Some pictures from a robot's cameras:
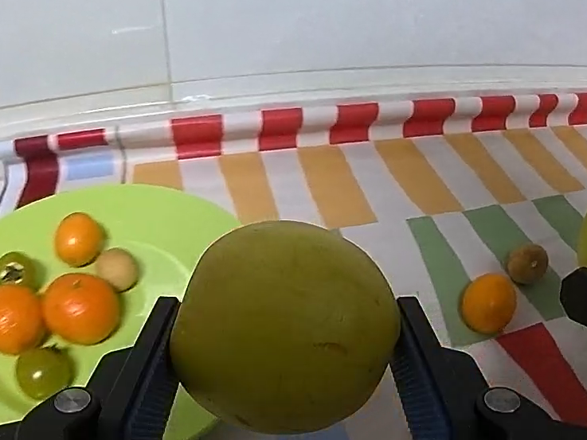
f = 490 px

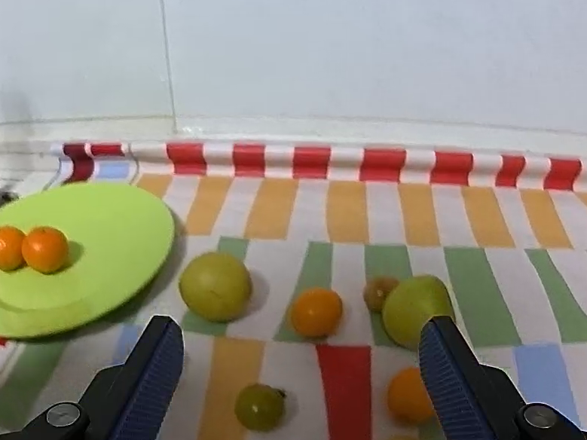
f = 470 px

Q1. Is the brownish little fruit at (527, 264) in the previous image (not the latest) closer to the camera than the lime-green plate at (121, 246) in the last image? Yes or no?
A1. Yes.

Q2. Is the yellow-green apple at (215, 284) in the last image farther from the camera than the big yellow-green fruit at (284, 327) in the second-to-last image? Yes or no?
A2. Yes.

